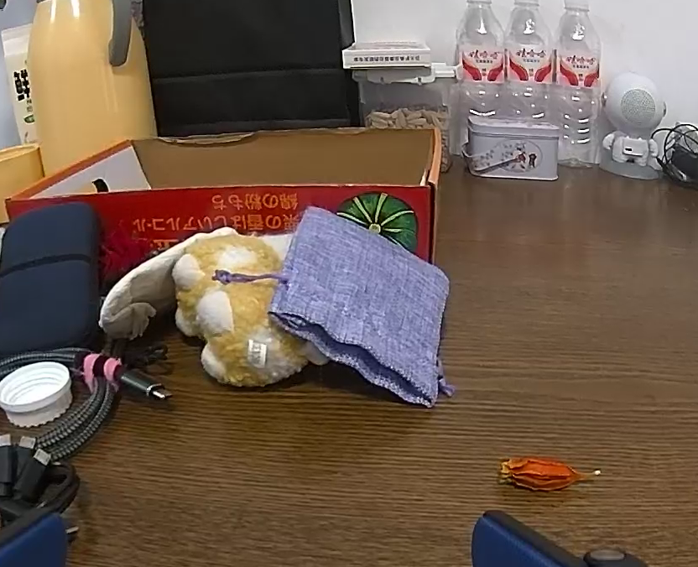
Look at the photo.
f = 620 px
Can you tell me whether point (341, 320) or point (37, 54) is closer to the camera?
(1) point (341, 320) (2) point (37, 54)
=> 1
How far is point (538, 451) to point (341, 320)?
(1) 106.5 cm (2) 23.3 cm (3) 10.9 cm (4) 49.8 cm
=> 3
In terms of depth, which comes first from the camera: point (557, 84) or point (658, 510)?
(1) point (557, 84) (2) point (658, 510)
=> 2
